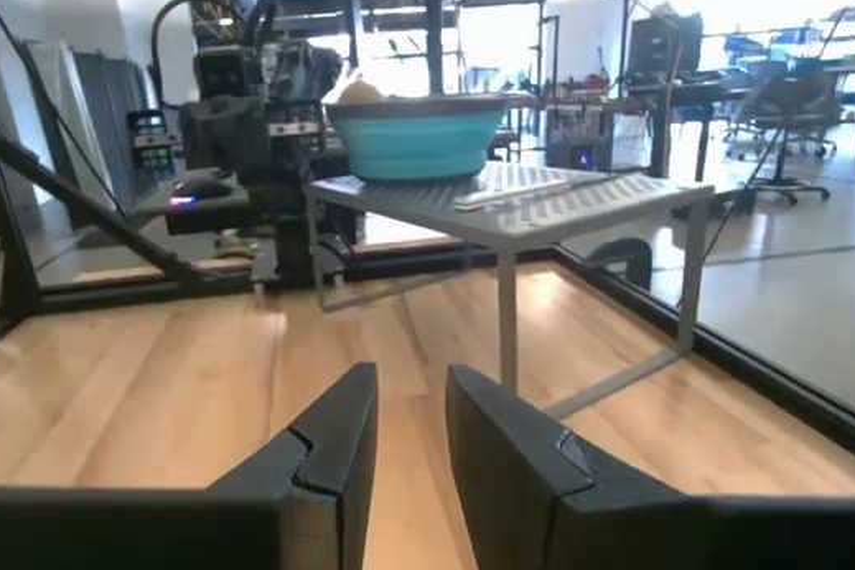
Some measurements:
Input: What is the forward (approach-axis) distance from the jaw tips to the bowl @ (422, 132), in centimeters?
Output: 39.6
